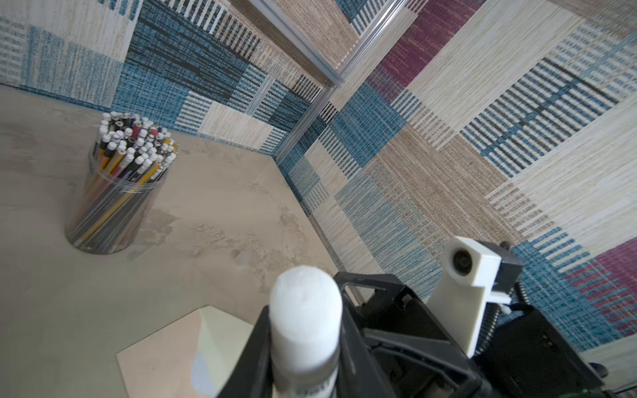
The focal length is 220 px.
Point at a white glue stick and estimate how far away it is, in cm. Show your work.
Pixel: (306, 300)
Opposite edges: (271, 331), (339, 331)
Apparent span = 339 - 271 = 68 px
Physical span ≈ 2.0 cm
Distance = focal length · physical span / apparent span = 220 · 2.0 / 68 = 6.5 cm
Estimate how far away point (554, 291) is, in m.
0.486
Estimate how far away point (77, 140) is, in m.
0.412
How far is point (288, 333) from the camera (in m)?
0.062
